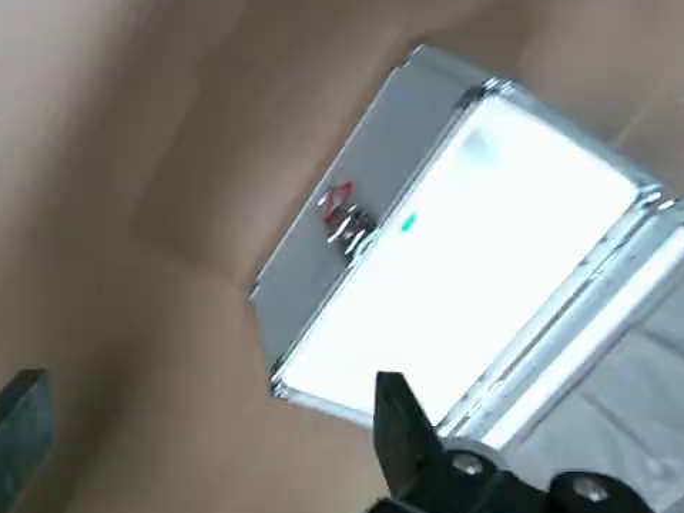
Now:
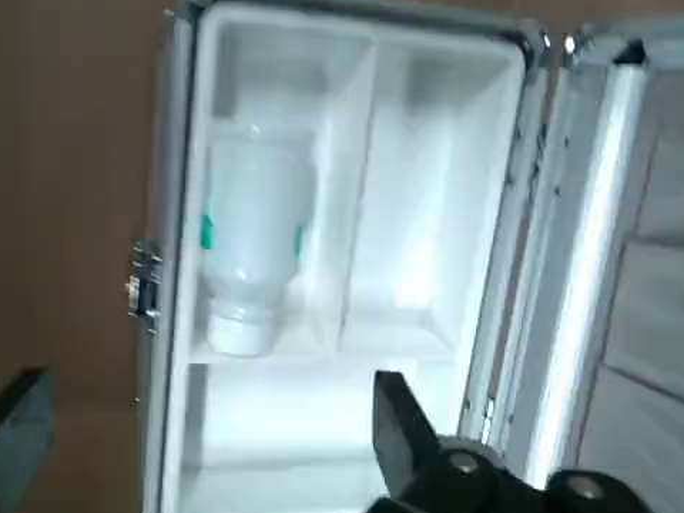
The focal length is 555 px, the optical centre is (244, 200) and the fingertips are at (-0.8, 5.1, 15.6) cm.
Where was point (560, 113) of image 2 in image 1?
[638, 239]
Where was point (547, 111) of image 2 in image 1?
[631, 234]
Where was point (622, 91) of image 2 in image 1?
[678, 243]
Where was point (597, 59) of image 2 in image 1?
[677, 217]
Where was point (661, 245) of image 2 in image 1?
[657, 341]
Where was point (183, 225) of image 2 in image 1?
[395, 209]
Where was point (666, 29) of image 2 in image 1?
out of view
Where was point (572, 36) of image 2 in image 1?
[673, 200]
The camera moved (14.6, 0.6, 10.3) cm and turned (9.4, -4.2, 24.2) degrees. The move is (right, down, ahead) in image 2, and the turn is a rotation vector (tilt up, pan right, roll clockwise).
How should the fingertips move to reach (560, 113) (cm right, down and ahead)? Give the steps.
Match in image 1: (638, 239)
Lens distortion: small
Without the rotation = (638, 239) rotated by (-9.4, 4.2, -24.2) degrees = (701, 149)
Shift in x = 701 − 560 = 141 px
Pixels from centre = 701 − 244 = 457 px
Depth = (focal length × move right − pixels from centre × move ahead) ÷ shift = (555 × 14.6 − 457 × 10.3) ÷ 141 = (8103 − 4707.1) ÷ 141 = 3395.9 ÷ 141 = 24.1 cm
Right of the camera = (x − centre x) × depth ÷ focal length = (560 − 244) × 24.1 ÷ 555 = 13.7 cm
Down from the camera = (y − centre y) × depth ÷ focal length = (113 − 200) × 24.1 ÷ 555 = -3.8 cm
From the fingertips = (right, down, depth) − fingertips = (13.7, -3.8, 24.1) − (-0.8, 5.1, 15.6) = (14.5, -8.9, 8.5) cm
Between the fingers? no
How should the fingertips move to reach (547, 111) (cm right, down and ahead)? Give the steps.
Match in image 1: (631, 234)
Lens distortion: small
Without the rotation = (631, 234) rotated by (-9.4, 4.2, -24.2) degrees = (691, 147)
Shift in x = 691 − 547 = 144 px
Pixels from centre = 691 − 244 = 447 px
Depth = (focal length × move right − pixels from centre × move ahead) ÷ shift = (555 × 14.6 − 447 × 10.3) ÷ 144 = (8103 − 4604.1) ÷ 144 = 3498.9 ÷ 144 = 24.3 cm
Right of the camera = (x − centre x) × depth ÷ focal length = (547 − 244) × 24.3 ÷ 555 = 13.3 cm
Down from the camera = (y − centre y) × depth ÷ focal length = (111 − 200) × 24.3 ÷ 555 = -3.9 cm
From the fingertips = (right, down, depth) − fingertips = (13.3, -3.9, 24.3) − (-0.8, 5.1, 15.6) = (14.1, -9.0, 8.7) cm
Between the fingers? no
